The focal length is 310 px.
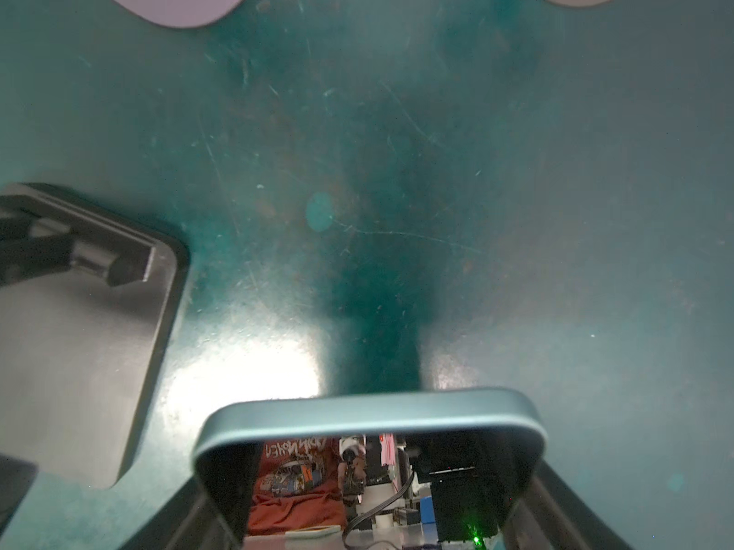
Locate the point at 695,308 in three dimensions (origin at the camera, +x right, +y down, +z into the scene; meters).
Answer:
(0.146, 0.014, 0.135)

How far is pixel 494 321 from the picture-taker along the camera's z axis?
13.7cm

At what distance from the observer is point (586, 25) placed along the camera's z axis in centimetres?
11.4

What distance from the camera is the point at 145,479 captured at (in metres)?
0.15

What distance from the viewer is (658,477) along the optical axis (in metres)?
0.15

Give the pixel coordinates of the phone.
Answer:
(370, 414)

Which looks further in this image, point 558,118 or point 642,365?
point 642,365

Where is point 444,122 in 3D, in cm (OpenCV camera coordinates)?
(3.1, -5.7, 12.1)

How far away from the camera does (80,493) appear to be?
0.16 m

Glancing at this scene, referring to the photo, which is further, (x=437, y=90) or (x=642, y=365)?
(x=642, y=365)

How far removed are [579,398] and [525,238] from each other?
7.7cm

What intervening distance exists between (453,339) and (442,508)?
62 mm

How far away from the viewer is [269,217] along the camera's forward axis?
0.13 meters

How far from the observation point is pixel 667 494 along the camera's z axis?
0.15 m

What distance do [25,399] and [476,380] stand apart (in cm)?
20.1

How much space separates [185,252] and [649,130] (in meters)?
0.20

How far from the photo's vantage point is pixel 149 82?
0.392ft
